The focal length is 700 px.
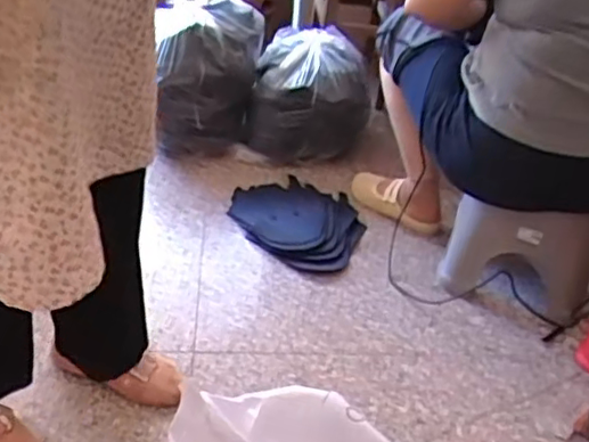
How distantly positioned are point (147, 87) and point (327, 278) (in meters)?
0.62

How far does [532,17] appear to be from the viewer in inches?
44.80

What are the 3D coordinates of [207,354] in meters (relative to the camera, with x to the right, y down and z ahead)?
(-0.147, 0.227, 1.181)

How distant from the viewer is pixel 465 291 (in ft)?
4.40

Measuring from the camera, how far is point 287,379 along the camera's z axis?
1154mm

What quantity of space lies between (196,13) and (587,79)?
993 millimetres

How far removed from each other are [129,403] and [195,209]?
0.57m

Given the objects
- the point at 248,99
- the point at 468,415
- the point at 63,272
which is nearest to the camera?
the point at 63,272

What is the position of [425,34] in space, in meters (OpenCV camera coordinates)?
(0.257, -0.366, 1.367)

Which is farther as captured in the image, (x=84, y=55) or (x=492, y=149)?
(x=492, y=149)

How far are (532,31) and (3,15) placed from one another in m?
0.87

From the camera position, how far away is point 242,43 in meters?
1.74

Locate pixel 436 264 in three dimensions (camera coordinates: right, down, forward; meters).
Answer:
(0.301, 0.093, 1.470)

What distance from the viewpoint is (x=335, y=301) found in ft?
4.35

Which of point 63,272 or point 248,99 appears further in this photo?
point 248,99

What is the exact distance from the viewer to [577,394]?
1.18 m

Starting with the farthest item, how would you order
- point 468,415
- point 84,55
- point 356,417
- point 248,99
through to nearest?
point 248,99
point 468,415
point 356,417
point 84,55

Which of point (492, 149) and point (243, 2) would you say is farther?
point (243, 2)

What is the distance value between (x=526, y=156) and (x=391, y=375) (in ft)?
1.70

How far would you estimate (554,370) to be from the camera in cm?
122.4

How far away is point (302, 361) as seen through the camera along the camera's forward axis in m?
1.19

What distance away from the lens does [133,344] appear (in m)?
1.10

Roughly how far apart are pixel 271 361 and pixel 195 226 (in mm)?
432
